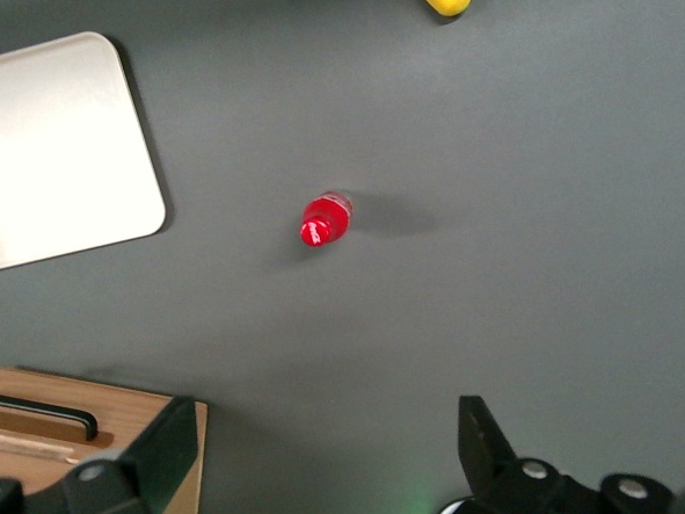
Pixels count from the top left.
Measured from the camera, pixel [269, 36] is 563 mm away.
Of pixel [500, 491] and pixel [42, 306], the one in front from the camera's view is pixel [500, 491].
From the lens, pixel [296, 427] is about 689 mm away.
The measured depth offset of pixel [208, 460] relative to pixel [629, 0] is 186 mm.
